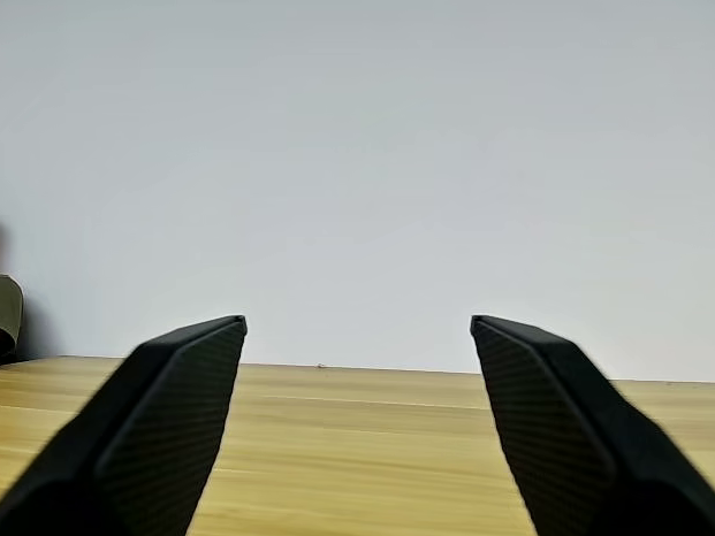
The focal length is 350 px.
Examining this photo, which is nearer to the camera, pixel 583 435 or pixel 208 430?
pixel 583 435

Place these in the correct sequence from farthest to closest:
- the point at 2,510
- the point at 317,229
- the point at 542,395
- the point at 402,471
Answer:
the point at 317,229 → the point at 402,471 → the point at 542,395 → the point at 2,510

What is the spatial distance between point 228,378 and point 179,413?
0.080ft

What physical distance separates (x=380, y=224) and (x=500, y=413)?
0.55 metres

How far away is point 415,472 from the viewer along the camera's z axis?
12.23 inches

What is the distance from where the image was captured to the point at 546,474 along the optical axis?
0.06 m

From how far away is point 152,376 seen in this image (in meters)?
0.06

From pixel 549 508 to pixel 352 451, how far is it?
32.3 cm

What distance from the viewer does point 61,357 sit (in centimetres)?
76.1

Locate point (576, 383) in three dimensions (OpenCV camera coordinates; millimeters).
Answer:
(38, 20, 59)

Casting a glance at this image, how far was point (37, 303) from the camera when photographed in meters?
0.74

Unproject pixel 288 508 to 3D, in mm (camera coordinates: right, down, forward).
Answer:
(-53, 186, 259)

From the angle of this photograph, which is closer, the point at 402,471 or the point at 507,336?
the point at 507,336

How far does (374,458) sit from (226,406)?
0.963ft

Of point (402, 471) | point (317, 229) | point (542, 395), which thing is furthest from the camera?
point (317, 229)

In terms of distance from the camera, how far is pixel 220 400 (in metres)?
0.09

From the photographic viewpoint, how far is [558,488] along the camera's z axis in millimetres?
59

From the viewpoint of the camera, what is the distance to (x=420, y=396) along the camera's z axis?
0.51 meters

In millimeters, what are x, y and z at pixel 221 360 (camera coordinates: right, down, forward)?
(-34, 23, 87)

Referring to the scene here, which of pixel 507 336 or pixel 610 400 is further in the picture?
pixel 507 336

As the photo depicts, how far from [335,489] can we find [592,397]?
0.29 metres

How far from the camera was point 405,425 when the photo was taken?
41.2cm
